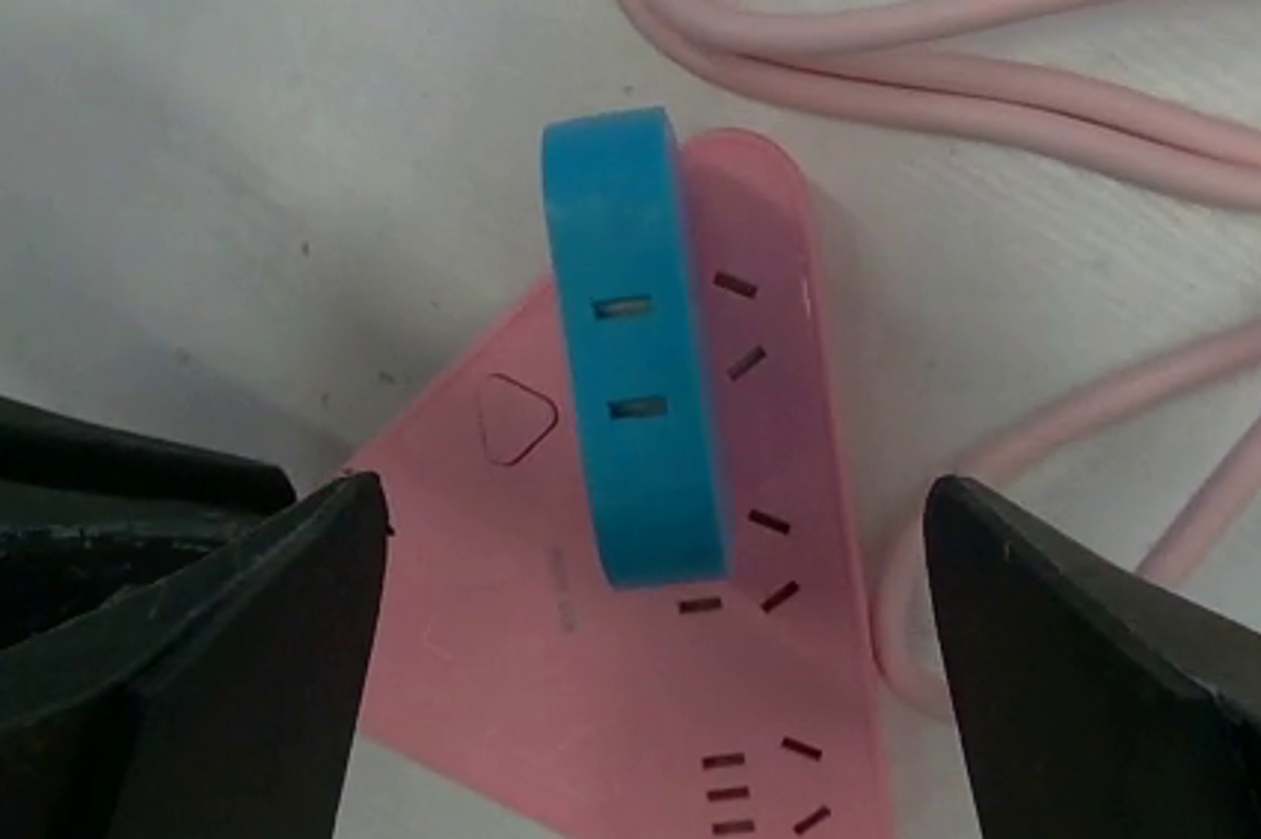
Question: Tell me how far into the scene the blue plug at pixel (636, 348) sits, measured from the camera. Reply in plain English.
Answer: It's 5.6 inches away.

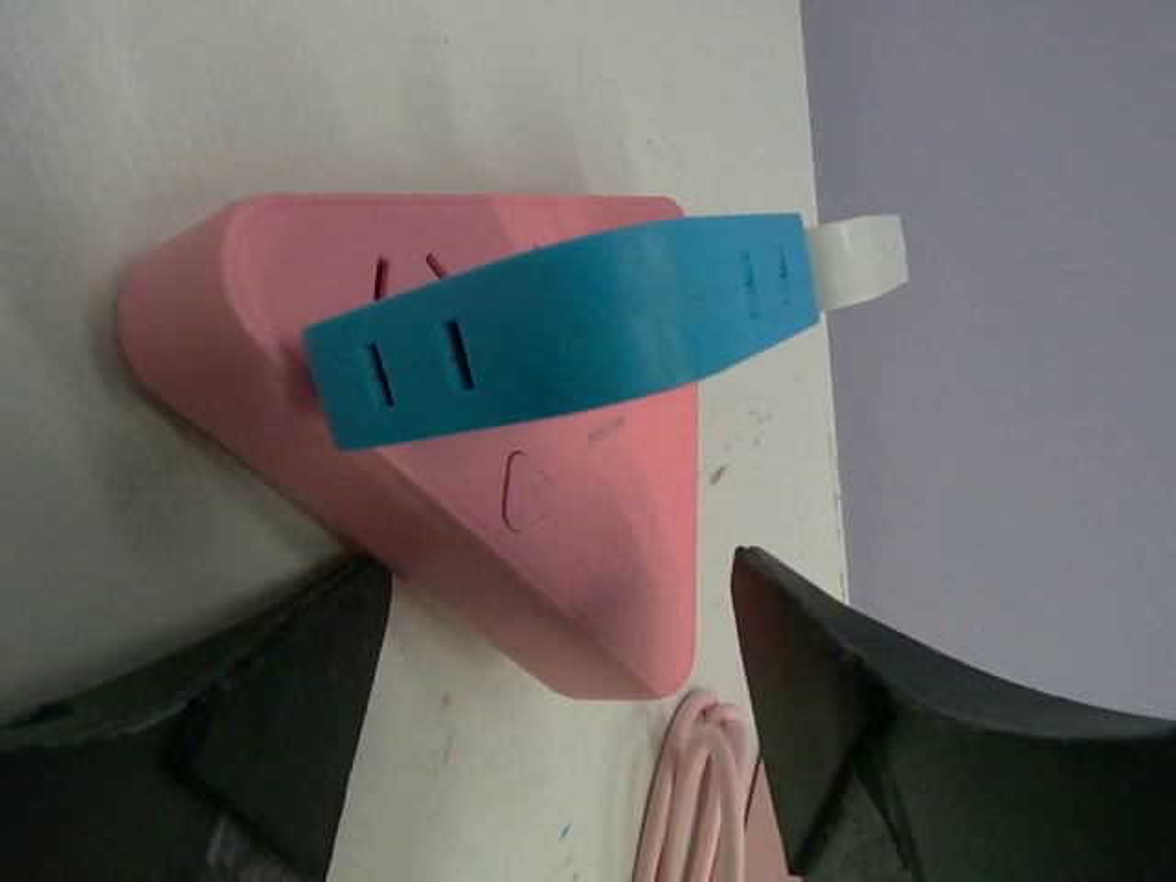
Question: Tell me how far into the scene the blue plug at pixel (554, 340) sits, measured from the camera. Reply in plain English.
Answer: It's 2.5 inches away.

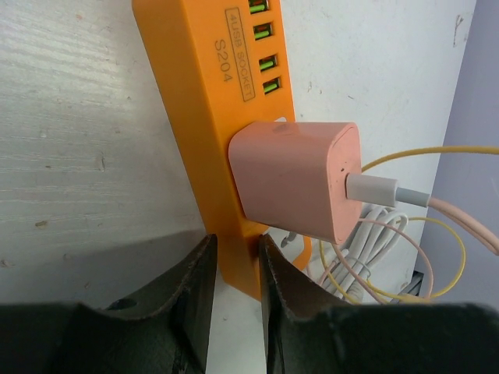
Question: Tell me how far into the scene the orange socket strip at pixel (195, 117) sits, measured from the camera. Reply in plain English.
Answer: It's 4.7 inches away.

